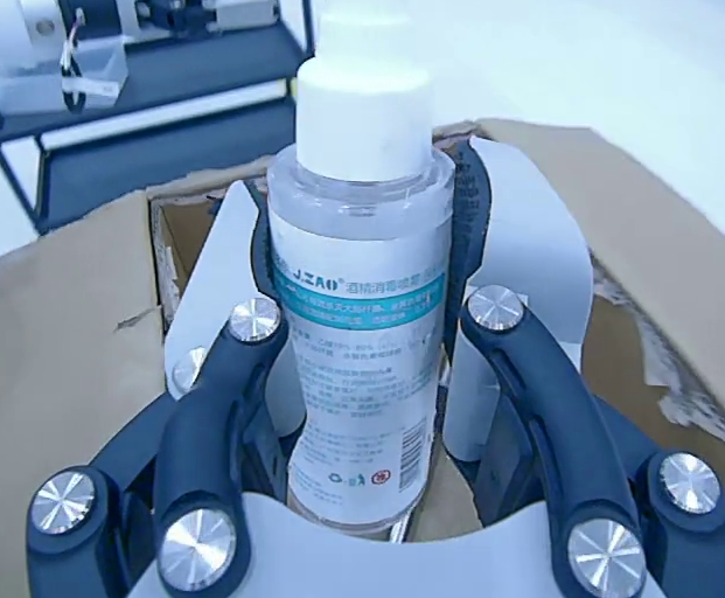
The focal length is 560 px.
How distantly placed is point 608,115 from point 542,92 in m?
0.25

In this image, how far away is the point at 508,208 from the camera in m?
0.10

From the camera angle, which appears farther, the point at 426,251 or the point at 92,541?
the point at 426,251

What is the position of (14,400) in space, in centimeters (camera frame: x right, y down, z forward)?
(-16.2, 4.5, 28.6)

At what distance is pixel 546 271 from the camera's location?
0.09 metres

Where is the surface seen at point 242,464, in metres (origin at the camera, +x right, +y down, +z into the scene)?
(-0.016, 0.021, 0.080)

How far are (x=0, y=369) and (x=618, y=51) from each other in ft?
7.61

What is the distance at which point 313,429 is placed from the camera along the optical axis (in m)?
0.13

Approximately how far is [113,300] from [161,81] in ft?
3.94

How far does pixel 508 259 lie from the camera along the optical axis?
9.3 cm

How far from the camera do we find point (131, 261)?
1.061ft

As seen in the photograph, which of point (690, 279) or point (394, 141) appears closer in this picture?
point (394, 141)

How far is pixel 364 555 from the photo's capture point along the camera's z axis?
0.219 feet

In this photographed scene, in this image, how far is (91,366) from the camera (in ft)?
0.94

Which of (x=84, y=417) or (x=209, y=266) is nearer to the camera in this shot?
(x=209, y=266)

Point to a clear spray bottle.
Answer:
(361, 228)

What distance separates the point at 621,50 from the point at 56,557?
243.4 cm

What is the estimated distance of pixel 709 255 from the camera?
12.27 inches
